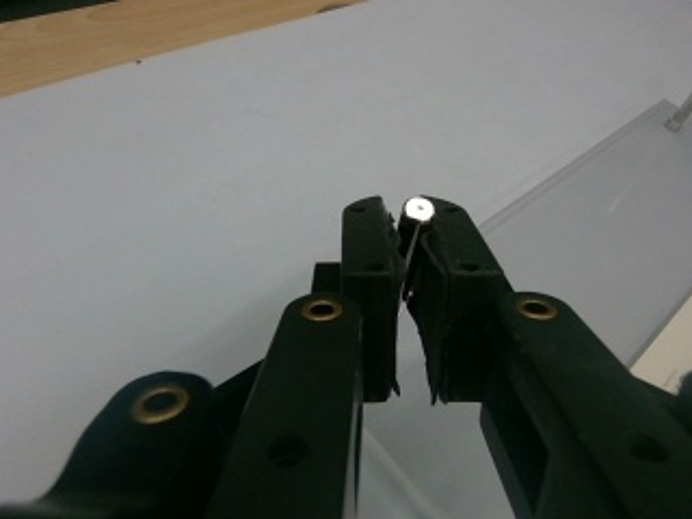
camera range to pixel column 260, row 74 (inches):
8.9
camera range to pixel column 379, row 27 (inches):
10.6
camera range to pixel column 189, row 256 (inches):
6.1
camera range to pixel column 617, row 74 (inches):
10.7
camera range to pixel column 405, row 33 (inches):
10.6
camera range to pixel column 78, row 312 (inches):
5.5
